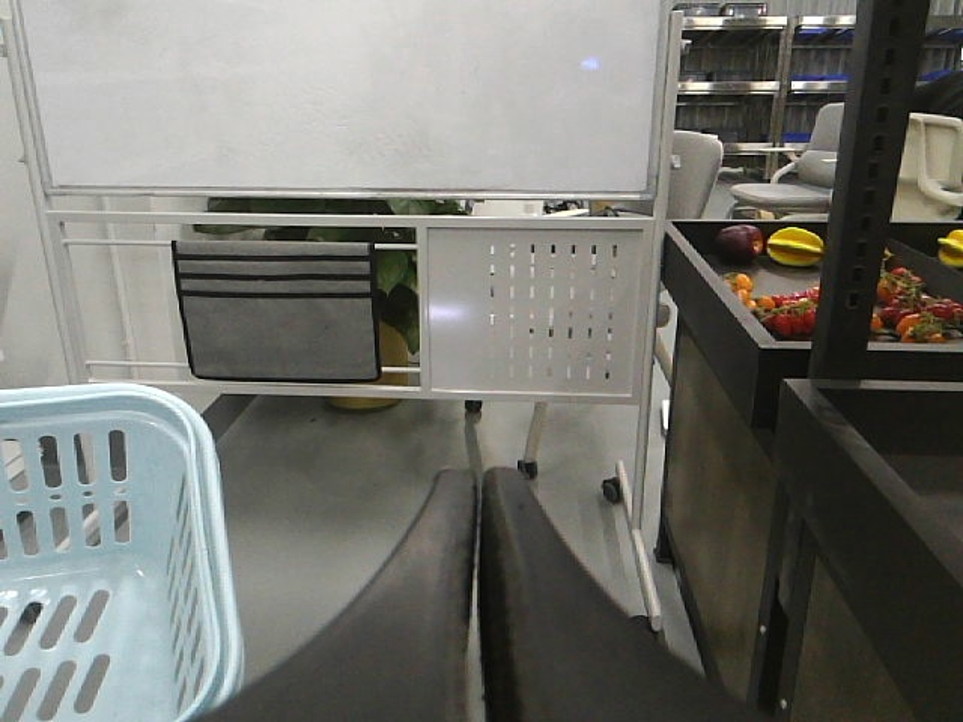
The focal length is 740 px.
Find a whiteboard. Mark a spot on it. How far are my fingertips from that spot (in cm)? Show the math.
Where the fingertips would meet: pixel (478, 524), depth ≈ 12.0 cm
Whiteboard: pixel (298, 97), depth ≈ 136.0 cm
Ahead = object depth - fingertip depth = 136.0 - 12.0 = 124.0 cm
Right of the fingertips ≈ -32.6 cm
Down from the fingertips ≈ -47.2 cm
Total distance = √(ahead² + right² + down²) = √(124.0² + (-32.6)² + (-47.2)²) = 136.6 cm
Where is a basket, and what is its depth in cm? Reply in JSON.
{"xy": [122, 627], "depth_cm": 42.1}
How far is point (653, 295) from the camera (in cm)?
140.9
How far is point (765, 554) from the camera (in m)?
0.964
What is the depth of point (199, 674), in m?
0.336
